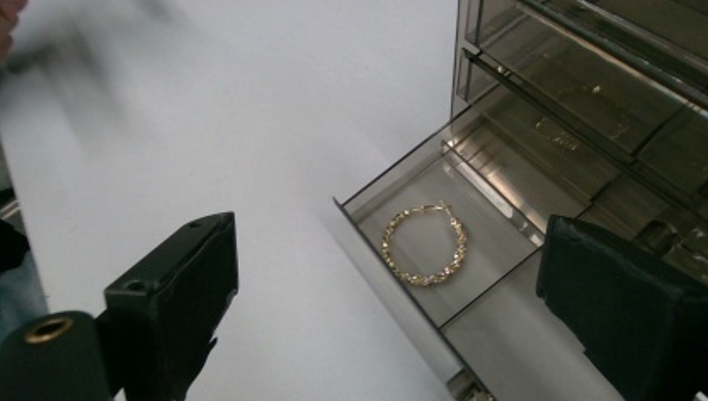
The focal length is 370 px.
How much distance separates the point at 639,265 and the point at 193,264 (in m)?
0.083

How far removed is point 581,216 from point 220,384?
20.2 centimetres

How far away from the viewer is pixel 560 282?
0.084 metres

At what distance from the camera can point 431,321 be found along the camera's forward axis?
0.586 feet

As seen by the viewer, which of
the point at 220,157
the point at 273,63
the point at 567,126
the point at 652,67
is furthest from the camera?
the point at 273,63

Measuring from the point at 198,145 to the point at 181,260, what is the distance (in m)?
0.211

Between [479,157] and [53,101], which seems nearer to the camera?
[479,157]

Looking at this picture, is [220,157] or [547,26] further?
[220,157]

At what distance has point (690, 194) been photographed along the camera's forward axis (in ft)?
0.355

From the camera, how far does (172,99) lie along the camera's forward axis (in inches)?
11.10

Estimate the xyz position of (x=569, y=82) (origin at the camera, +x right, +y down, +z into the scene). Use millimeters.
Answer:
(72, -39, 123)

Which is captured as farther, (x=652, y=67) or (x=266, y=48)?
(x=266, y=48)

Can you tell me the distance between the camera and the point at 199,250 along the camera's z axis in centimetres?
7.4

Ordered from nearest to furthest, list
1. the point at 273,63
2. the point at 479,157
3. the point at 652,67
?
the point at 652,67 → the point at 479,157 → the point at 273,63

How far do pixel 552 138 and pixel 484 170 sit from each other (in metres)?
0.059

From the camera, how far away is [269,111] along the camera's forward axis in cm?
25.7

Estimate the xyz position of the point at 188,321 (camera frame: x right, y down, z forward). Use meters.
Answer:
(-0.031, 0.023, 0.068)

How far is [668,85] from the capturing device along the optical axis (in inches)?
3.79

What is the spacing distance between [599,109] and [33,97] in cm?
41.6

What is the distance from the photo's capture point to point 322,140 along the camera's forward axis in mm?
237

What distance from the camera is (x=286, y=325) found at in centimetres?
19.4

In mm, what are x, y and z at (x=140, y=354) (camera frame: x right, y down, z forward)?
(-35, 26, 61)

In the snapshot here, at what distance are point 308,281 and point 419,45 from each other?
0.565 feet
